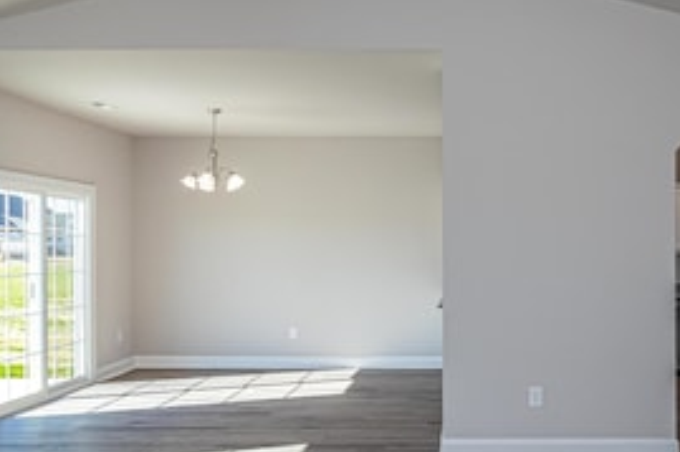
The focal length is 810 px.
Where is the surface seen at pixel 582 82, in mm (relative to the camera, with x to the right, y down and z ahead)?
(1567, -923, 5089)

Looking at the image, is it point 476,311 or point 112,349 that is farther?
point 112,349

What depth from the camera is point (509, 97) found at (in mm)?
5128

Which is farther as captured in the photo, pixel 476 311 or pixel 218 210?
pixel 218 210

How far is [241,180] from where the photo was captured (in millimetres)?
8525

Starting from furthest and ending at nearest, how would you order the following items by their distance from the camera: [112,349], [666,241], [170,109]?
[112,349] > [170,109] > [666,241]

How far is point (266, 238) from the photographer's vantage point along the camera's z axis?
942 cm

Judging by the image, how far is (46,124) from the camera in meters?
7.64

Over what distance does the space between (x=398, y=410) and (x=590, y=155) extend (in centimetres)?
282

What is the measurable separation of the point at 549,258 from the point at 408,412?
2175mm

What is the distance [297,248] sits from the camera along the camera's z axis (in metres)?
9.38

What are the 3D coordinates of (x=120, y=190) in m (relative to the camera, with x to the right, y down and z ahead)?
(-2.35, -0.37, 9.28)

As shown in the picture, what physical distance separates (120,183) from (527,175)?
5.48 metres

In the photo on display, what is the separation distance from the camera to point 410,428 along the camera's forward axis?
6042 mm

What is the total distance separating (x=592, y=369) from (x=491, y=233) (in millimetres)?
1098

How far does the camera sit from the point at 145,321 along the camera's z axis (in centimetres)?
961

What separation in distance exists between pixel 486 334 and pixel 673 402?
4.21 feet

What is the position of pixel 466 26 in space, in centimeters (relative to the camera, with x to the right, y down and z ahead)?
(82, -127, 516)

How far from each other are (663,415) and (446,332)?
1.51 meters

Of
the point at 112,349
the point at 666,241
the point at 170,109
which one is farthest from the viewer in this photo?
the point at 112,349

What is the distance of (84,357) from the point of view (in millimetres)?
8410

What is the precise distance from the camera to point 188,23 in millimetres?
5322
